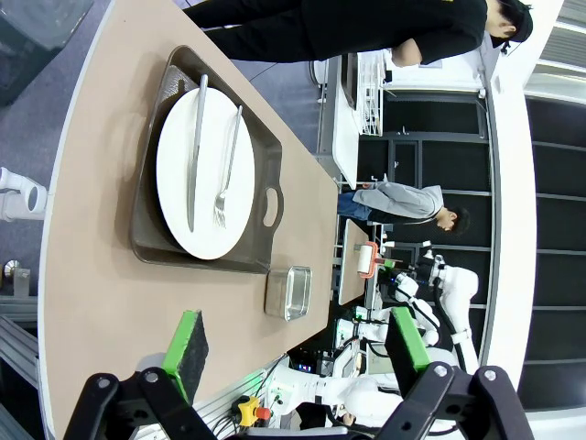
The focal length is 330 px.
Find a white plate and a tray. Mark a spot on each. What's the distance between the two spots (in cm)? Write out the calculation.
White plate: at (211, 242), depth ≈ 49.4 cm
Tray: at (153, 243), depth ≈ 39.9 cm
Difference in the image plane ≈ 5.4 cm
Depth difference = 49.4 − 39.9 = 9.5 cm
Total distance = √(difference in the image plane² + depth difference²) = √(5.4² + 9.5²) = 10.9 cm
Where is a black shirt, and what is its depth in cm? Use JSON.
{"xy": [446, 27], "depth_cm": 89.4}
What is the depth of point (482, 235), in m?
3.87
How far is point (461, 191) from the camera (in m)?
4.05
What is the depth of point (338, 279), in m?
2.24
